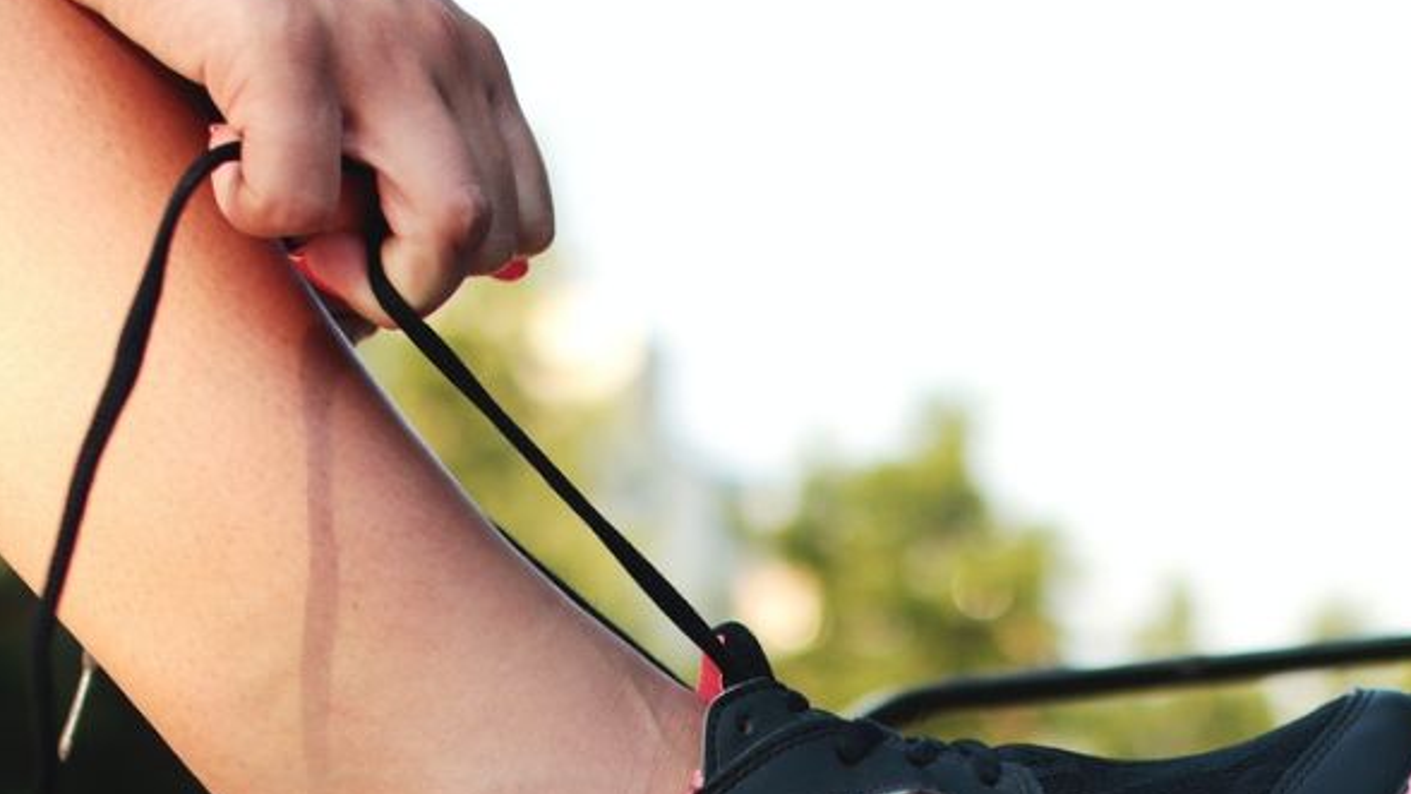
[request] Estimate the distance from the camera to the shoe toe cap.
1) 163 cm 2) 40 cm 3) 20 cm 4) 81 cm
[reply] 4)
[request] I need to know if point x=289, y=516 is closer than 99 cm to the camera.
1) No 2) Yes
[reply] 2)
[request] Please report the distance between the lens and the black shoelace seen at x=497, y=416.
1) 137 cm 2) 223 cm 3) 84 cm 4) 364 cm
[reply] 3)
[request] Give me the direct distance from the shoe toe cap seen at x=1347, y=783 to the black shoelace seen at x=497, y=416.
1) 23 cm 2) 47 cm
[reply] 1)
[request] Tell me how far into the scene point x=181, y=488 sits, measured from the camera.
1) 27 cm 2) 75 cm 3) 45 cm 4) 126 cm
[reply] 2)
[request] How far from the camera would you say point x=404, y=579 is?
1) 77 cm 2) 39 cm 3) 19 cm
[reply] 1)
[request] does point x=677, y=785 sit further than 100 cm away from the lens
1) No 2) Yes
[reply] 1)
